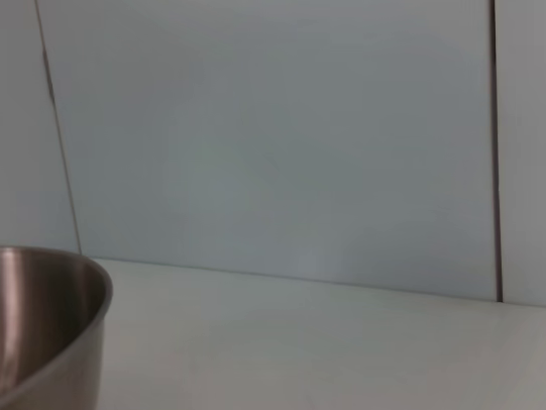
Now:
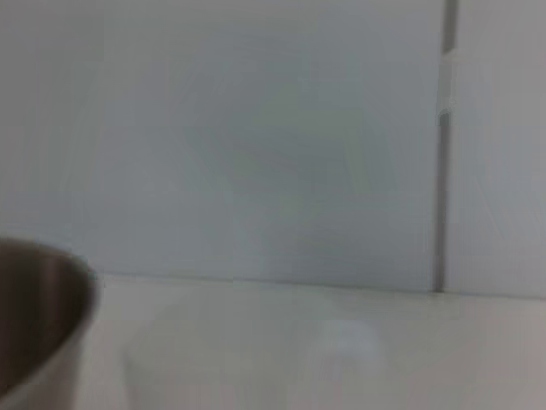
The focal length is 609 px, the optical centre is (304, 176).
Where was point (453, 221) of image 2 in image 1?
[508, 227]
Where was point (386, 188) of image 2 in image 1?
[438, 194]
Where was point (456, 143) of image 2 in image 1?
[506, 149]
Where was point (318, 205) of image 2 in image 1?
[374, 210]
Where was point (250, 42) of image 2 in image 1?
[303, 58]
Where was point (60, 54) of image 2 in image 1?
[144, 75]
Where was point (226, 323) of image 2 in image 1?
[283, 322]
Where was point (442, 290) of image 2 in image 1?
[502, 300]
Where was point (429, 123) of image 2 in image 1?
[477, 130]
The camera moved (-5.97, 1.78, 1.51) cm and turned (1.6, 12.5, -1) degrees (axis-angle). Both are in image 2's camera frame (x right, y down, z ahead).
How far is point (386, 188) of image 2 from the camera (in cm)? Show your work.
In image 1: (438, 194)
Lens distortion: small
Without the rotation = (438, 194) rotated by (-1.6, -12.5, 1) degrees = (303, 212)
Disparity in x = 303 − 386 = -83 px
Pixels from centre = 303 − 304 = -1 px
Depth = (focal length × move right − pixels from centre × move ahead) ÷ disparity = (609 × (-5.97) − (-1) × 1.51) ÷ (-83) = (-3635.73 − (-1.51)) ÷ (-83) = -3634.22 ÷ (-83) = 43.8 cm
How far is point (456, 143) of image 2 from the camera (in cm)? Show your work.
In image 1: (506, 149)
Lens distortion: small
Without the rotation = (506, 149) rotated by (-1.6, -12.5, 1) degrees = (367, 169)
Disparity in x = 367 − 456 = -89 px
Pixels from centre = 367 − 304 = 63 px
Depth = (focal length × move right − pixels from centre × move ahead) ÷ disparity = (609 × (-5.97) − 63 × 1.51) ÷ (-89) = (-3635.73 − 95.13) ÷ (-89) = -3730.86 ÷ (-89) = 41.9 cm
